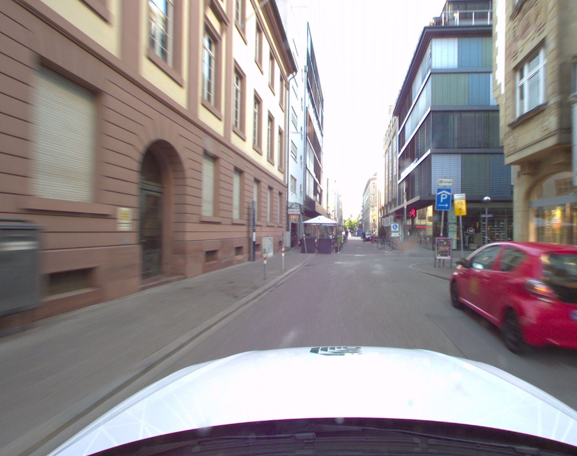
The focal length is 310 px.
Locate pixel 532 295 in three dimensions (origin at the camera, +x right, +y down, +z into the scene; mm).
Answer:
(3025, 823, 3460)

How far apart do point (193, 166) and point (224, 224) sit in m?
2.98

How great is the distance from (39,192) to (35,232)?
3.91ft

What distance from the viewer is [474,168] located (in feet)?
72.0

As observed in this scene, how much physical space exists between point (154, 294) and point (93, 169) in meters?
2.79

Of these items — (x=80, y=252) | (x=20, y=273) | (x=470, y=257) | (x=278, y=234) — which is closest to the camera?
(x=20, y=273)

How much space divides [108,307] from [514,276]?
678 cm

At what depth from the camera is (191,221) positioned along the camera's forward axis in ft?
32.5

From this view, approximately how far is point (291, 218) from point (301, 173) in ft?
21.5

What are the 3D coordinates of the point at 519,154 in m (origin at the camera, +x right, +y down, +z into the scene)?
(7.94, -2.51, 9.64)

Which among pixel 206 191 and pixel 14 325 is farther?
pixel 206 191

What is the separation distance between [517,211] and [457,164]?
12.7m

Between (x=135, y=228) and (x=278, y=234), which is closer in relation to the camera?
(x=135, y=228)

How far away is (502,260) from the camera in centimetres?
426

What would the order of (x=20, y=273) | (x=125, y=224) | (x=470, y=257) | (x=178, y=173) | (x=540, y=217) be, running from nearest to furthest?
1. (x=20, y=273)
2. (x=470, y=257)
3. (x=125, y=224)
4. (x=178, y=173)
5. (x=540, y=217)

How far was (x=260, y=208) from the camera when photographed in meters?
17.3

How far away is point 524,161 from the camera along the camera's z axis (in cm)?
981

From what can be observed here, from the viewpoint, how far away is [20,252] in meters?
4.53

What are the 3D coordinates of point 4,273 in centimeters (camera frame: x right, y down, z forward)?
(-342, 55, 435)

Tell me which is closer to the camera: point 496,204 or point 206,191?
point 206,191

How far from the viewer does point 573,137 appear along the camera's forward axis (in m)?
7.28

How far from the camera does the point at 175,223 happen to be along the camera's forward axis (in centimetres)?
972

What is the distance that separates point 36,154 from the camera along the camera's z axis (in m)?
5.33
